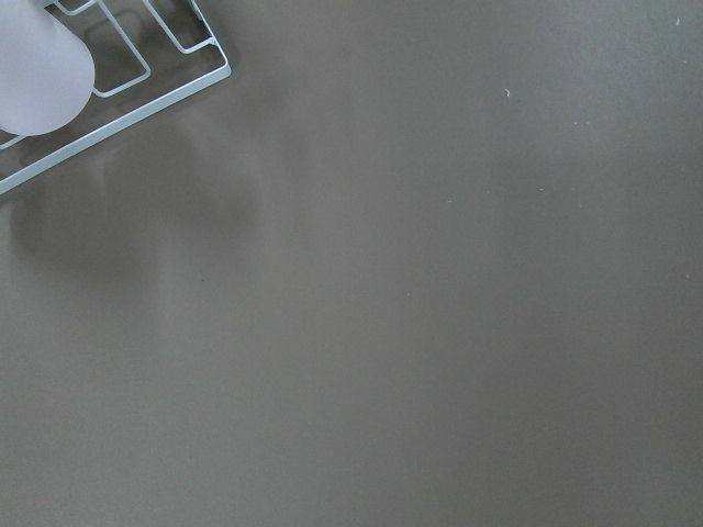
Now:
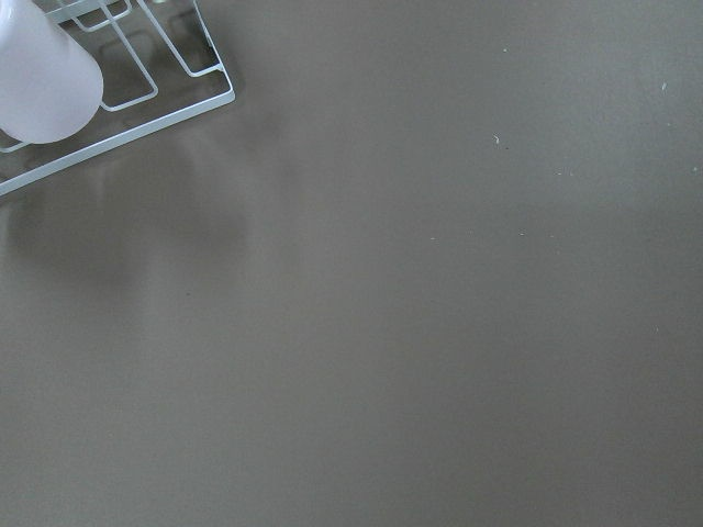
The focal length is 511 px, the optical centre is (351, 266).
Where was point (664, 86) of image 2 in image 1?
[677, 21]
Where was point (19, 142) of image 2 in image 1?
[14, 136]
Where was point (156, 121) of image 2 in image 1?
[152, 103]
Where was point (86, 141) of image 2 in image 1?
[82, 130]
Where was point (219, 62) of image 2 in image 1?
[211, 35]
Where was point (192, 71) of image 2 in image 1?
[185, 48]
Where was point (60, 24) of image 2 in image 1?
[46, 9]
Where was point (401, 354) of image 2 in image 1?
[426, 322]
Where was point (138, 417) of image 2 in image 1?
[165, 408]
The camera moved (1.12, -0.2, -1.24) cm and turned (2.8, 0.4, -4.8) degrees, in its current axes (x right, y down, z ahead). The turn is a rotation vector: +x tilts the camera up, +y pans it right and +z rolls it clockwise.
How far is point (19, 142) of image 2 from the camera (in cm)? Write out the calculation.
Match in image 1: (14, 136)
Lens distortion: small
Without the rotation = (14, 136) rotated by (-2.8, -0.4, 4.8) degrees = (24, 134)
Shift in y = 134 - 142 = -8 px, too small to triangulate
Depth by eye ~ 42.2 cm
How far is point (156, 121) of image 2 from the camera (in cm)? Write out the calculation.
Match in image 1: (152, 103)
Lens distortion: small
Without the rotation = (152, 103) rotated by (-2.8, -0.4, 4.8) degrees = (164, 114)
Shift in x = 164 - 156 = 8 px, too small to triangulate
Depth by eye ~ 41.9 cm
